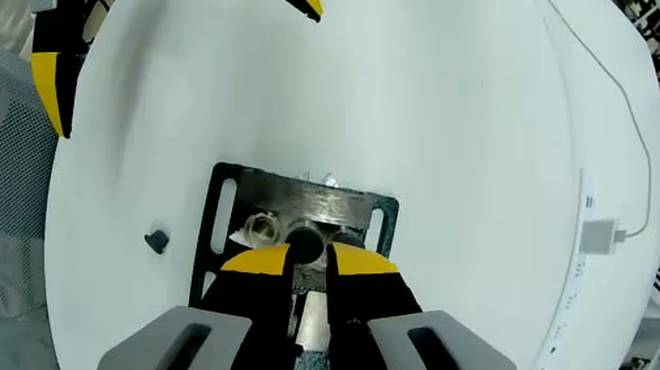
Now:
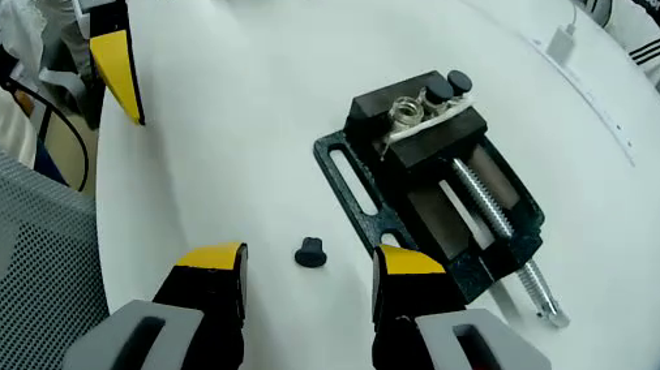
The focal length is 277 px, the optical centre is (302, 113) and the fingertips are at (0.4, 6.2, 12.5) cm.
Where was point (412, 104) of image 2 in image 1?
[275, 223]
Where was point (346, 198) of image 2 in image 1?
[204, 226]
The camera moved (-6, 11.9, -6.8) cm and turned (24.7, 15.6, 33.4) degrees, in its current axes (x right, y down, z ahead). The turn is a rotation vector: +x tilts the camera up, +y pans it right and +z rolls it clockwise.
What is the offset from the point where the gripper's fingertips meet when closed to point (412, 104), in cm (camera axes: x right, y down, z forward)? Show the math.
Same point in image 1: (275, 223)
Lens distortion: small
Corrected for the turn = (275, 223) rotated by (-24.7, -15.6, -33.4) degrees = (312, 426)
Disparity in y = 426 − 104 = 322 px
Pixels from centre = 426 − 113 = 313 px
Depth = (focal length × move down − pixels from centre × move ahead) ÷ disparity = (277 × 11.9 − 313 × (-6.8)) ÷ 322 = (3296.3 − (-2128.4)) ÷ 322 = 5424.7 ÷ 322 = 16.8 cm
Right of the camera ≈ 7.1 cm
Down from the camera ≈ -0.5 cm
From the fingertips = (right, down, depth) − fingertips = (7.1, -0.5, 16.8) − (0.4, 6.2, 12.5) = (6.7, -6.7, 4.3) cm
Is that point where the fingertips would close? no
